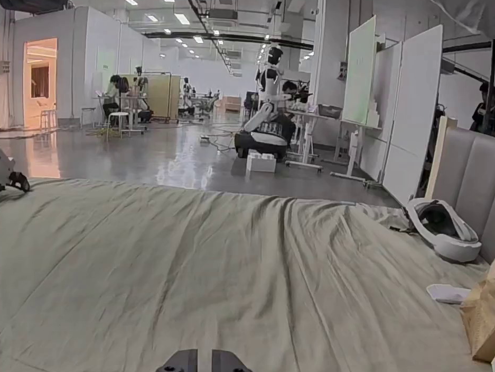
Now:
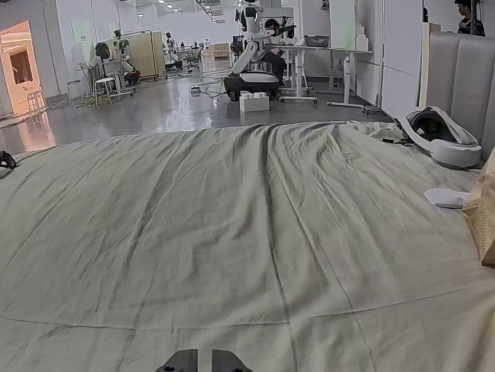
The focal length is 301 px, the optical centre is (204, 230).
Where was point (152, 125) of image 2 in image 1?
[156, 168]
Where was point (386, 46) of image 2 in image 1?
[396, 125]
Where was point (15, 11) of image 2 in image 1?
[46, 26]
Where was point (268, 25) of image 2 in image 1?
[285, 88]
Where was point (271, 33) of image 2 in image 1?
[287, 97]
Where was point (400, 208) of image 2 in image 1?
[404, 301]
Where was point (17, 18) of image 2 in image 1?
[47, 33]
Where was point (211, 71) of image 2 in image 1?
[221, 123]
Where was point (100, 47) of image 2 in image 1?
[120, 80]
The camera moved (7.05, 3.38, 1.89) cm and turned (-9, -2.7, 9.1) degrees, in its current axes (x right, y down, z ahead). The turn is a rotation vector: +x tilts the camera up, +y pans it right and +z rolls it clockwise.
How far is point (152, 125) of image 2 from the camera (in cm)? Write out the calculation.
Match in image 1: (156, 168)
Lens distortion: small
Corrected for the turn = (156, 168) rotated by (9, 2.7, -9.1) degrees = (155, 125)
Parallax in x = 155 - 152 = 3 px, too small to triangulate
Estimated depth ≈ 326.9 cm
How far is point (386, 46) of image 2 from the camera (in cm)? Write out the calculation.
Match in image 1: (396, 125)
Lens distortion: too large to triangulate
Estimated depth ≈ 233.6 cm
